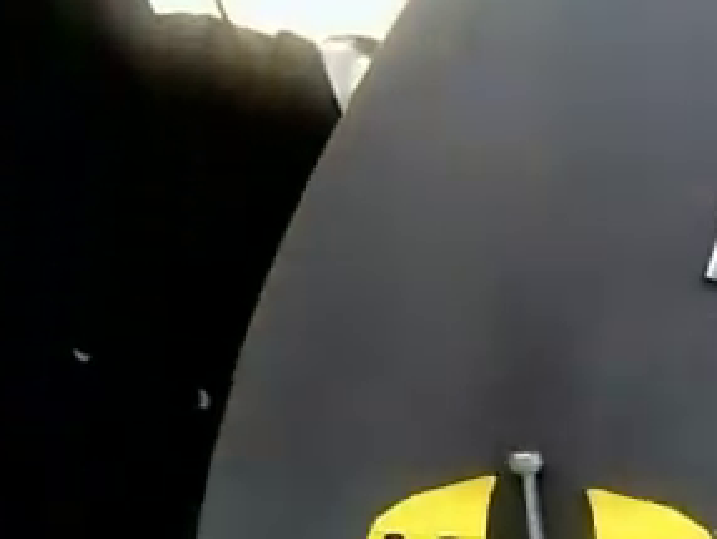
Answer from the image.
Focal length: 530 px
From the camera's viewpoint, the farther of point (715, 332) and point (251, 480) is point (251, 480).
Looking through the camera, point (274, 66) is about 33 centimetres away.
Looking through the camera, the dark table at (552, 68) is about 15 centimetres away.
